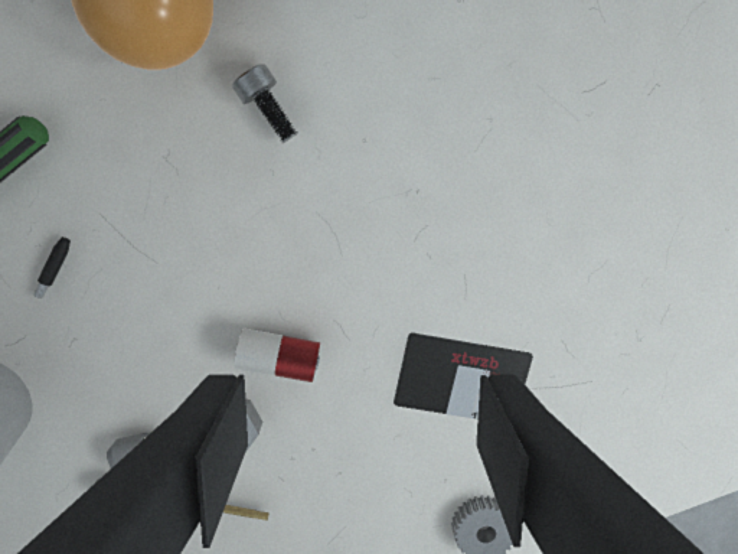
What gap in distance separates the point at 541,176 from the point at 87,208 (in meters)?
0.28

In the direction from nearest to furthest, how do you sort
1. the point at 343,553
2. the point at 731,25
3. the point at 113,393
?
1. the point at 731,25
2. the point at 113,393
3. the point at 343,553

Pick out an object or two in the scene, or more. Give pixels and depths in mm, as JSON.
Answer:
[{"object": "plug", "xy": [52, 266], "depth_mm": 329}, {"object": "bolt", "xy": [264, 100], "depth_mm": 303}, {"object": "gear", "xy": [474, 521], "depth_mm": 379}, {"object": "card", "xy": [451, 372], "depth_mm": 364}, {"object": "battery", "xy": [277, 355], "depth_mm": 331}]

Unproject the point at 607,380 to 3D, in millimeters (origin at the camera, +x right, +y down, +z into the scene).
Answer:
(163, 71, 370)

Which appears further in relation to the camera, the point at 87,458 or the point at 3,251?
the point at 87,458

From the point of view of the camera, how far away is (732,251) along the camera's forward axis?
0.35 metres

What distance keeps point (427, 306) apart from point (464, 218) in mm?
62

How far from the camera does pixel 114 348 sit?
0.35 metres

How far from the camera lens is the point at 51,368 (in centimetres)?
35.5

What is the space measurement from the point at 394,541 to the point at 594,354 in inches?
7.80

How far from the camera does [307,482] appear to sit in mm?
382

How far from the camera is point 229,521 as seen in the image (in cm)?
38.9

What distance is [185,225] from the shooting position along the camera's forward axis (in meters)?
0.33

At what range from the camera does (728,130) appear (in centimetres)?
33.0

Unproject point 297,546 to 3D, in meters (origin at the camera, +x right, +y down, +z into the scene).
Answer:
(-0.052, 0.197, 0.396)

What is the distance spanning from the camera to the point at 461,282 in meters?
0.35

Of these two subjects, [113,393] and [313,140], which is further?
[113,393]

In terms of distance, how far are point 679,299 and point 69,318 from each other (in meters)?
0.40
